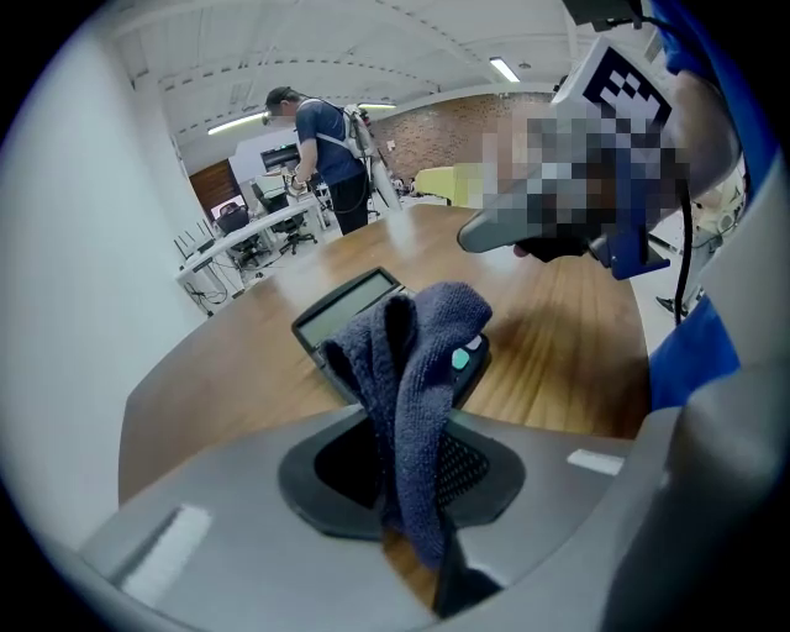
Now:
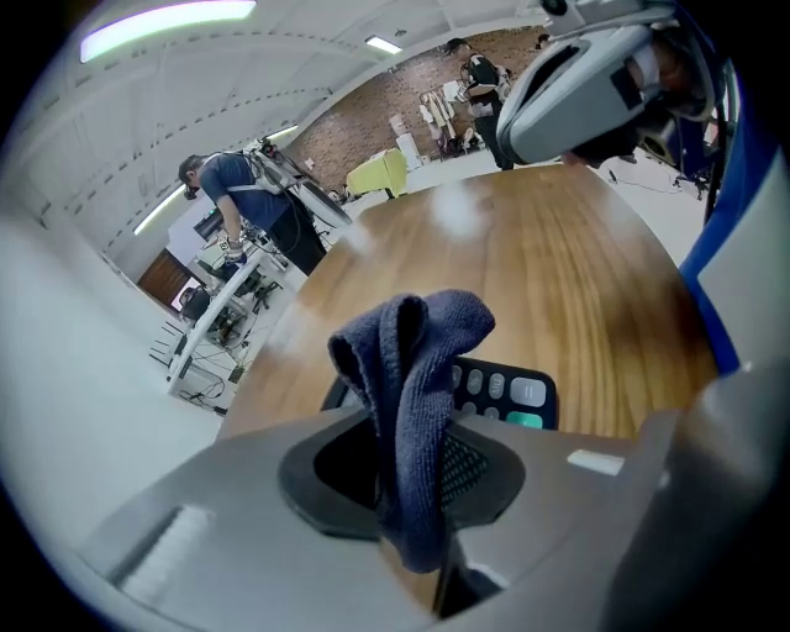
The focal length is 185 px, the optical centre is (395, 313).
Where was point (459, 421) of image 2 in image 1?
on the gripper
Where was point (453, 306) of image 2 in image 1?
moved
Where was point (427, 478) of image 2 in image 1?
on the gripper
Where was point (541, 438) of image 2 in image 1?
on the gripper
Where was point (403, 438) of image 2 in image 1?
on the gripper
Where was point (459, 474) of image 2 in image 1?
on the gripper
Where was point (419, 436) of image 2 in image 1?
on the gripper
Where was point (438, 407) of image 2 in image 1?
on the gripper
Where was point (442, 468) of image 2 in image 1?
on the gripper
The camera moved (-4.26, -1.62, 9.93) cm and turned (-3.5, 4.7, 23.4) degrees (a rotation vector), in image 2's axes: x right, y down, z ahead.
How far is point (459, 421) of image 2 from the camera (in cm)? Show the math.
Match in image 1: it moves with the camera, so can't triangulate
Depth ≈ 7.3 cm
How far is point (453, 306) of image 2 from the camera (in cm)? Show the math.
Match in image 1: it moved, so can't triangulate
Depth ≈ 9.7 cm
